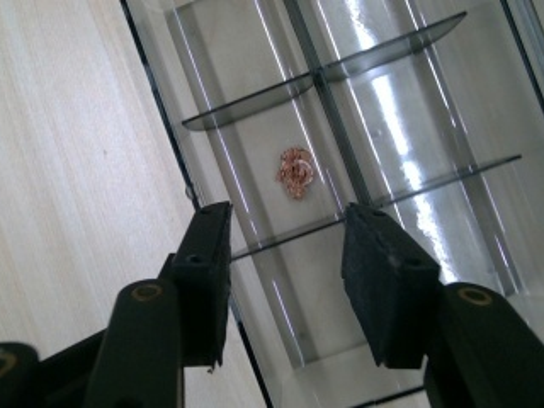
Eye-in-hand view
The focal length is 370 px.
**To drag the box located at (436, 109) toward the middle of the image, which side of it do you hold, right or left?**
left

**Would the box located at (436, 109) be right of centre in a horizontally flipped copy of this image?**
no

